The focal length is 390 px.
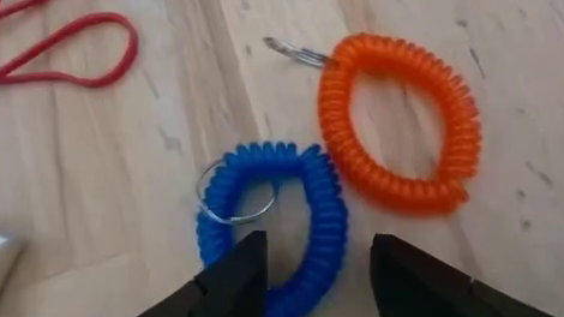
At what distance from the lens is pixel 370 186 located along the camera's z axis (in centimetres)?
9.2

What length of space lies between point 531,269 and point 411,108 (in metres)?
0.047

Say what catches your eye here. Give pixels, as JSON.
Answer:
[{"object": "orange coil ring", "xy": [399, 124]}, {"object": "blue coil ring", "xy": [273, 232]}]

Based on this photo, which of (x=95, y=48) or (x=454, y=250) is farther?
(x=95, y=48)

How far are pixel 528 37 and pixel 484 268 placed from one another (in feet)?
0.197

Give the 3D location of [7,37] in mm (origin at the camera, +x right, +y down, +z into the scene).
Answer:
(-100, -44, 143)

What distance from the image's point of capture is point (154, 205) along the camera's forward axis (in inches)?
4.30

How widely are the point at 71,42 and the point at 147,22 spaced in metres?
0.029

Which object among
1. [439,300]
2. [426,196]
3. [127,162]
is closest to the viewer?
[439,300]

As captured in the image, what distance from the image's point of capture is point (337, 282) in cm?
9.3

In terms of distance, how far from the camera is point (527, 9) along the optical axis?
0.339 ft

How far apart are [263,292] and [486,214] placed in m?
0.057

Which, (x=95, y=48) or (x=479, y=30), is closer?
(x=479, y=30)

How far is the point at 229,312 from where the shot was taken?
0.061m

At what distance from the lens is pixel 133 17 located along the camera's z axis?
0.132 metres

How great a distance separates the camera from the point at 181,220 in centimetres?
10.6

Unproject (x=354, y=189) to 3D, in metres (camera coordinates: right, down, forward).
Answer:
(0.018, 0.008, 0.096)

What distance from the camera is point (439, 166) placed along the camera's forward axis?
0.305 ft
